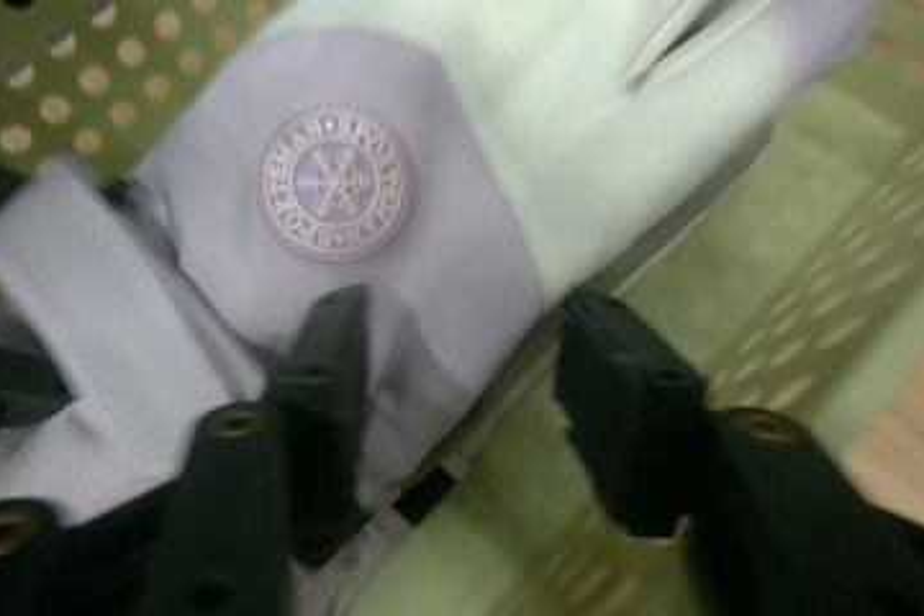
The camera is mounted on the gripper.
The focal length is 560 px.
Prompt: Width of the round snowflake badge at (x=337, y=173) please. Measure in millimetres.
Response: Around 24 mm

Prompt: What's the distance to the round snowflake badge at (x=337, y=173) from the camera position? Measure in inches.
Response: Around 3.6 in

